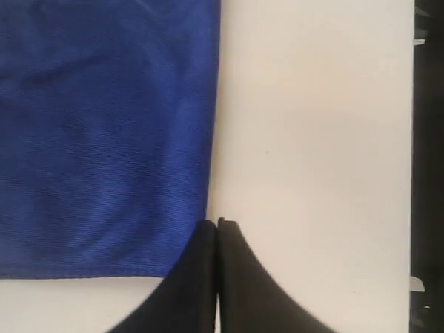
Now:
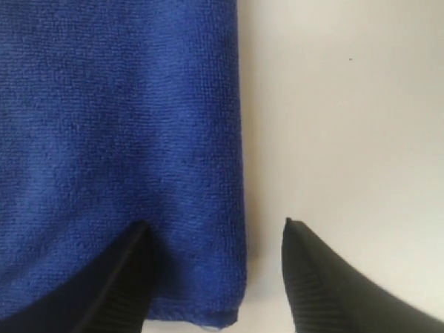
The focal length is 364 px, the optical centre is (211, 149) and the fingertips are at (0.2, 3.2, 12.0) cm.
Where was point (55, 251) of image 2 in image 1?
[108, 236]
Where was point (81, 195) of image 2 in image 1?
[125, 209]
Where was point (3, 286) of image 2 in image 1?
[78, 252]
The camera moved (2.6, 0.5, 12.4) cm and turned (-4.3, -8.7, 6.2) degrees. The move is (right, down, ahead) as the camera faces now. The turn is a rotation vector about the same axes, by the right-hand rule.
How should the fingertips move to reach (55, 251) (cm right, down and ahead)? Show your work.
Same point in image 1: (108, 236)
Lens distortion: small
Corrected for the turn = (108, 236) rotated by (4.3, 8.7, -6.2) degrees = (175, 213)
Parallax in x = 175 - 55 = 120 px
Pixels from centre = 175 - 211 = -36 px
Depth = (focal length * move right - pixels from centre * move ahead) / parallax = (364 * 2.6 - (-36) * 12.4) / 120 = (946.4 - (-446.4)) / 120 = 1392.8 / 120 = 11.6 cm
Right of the camera = (x - centre x) * depth / focal length = (55 - 211) * 11.6 / 364 = -5.0 cm
Down from the camera = (y - centre y) * depth / focal length = (251 - 149) * 11.6 / 364 = 3.3 cm
Offset = (right, down, depth) - fingertips = (-5.0, 3.3, 11.6) - (0.2, 3.2, 12.0) = (-5.2, 0.1, -0.4) cm
Would closing now pinch that exact spot? no
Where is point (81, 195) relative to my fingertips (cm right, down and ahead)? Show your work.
Same point in image 1: (125, 209)
Lens distortion: small
Corrected for the turn = (125, 209) rotated by (4.3, 8.7, -6.2) degrees = (187, 186)
Parallax in x = 187 - 81 = 106 px
Pixels from centre = 187 - 211 = -24 px
Depth = (focal length * move right - pixels from centre * move ahead) / parallax = (364 * 2.6 - (-24) * 12.4) / 106 = (946.4 - (-297.6)) / 106 = 1244 / 106 = 11.7 cm
Right of the camera = (x - centre x) * depth / focal length = (81 - 211) * 11.7 / 364 = -4.2 cm
Down from the camera = (y - centre y) * depth / focal length = (195 - 149) * 11.7 / 364 = 1.5 cm
Offset = (right, down, depth) - fingertips = (-4.2, 1.5, 11.7) - (0.2, 3.2, 12.0) = (-4.4, -1.7, -0.3) cm
Would closing now pinch that exact spot? maybe
